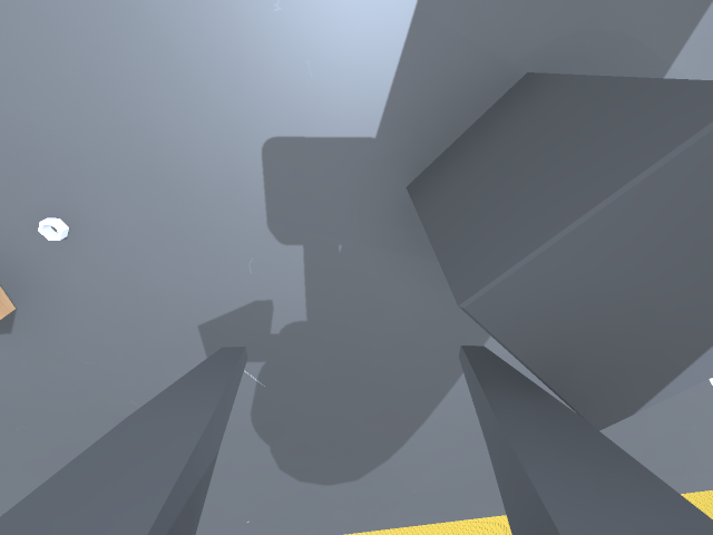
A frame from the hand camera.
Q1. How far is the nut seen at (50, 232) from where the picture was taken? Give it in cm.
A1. 16.7 cm

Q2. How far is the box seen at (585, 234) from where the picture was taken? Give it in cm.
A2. 7.0 cm

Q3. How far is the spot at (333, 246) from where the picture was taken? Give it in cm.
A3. 17.5 cm

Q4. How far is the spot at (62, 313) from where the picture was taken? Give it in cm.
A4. 19.5 cm

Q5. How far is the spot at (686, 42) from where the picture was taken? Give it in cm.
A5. 13.1 cm

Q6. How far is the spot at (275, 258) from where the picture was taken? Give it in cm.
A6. 17.8 cm

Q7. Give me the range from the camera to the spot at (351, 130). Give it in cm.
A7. 14.6 cm

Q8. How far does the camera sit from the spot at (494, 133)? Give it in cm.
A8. 12.4 cm

